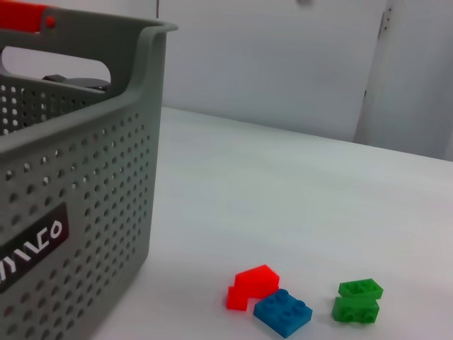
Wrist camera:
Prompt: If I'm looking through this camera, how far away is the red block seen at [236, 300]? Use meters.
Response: Close to 0.325 m.

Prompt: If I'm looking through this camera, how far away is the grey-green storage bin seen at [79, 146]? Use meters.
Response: Close to 0.217 m.

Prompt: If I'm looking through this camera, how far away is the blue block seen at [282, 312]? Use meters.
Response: Close to 0.314 m.

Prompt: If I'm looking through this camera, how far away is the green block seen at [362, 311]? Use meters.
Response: Close to 0.324 m.

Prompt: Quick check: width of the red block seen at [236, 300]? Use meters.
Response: Best guess: 0.015 m.

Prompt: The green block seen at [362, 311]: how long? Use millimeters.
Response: I'd say 33 mm.

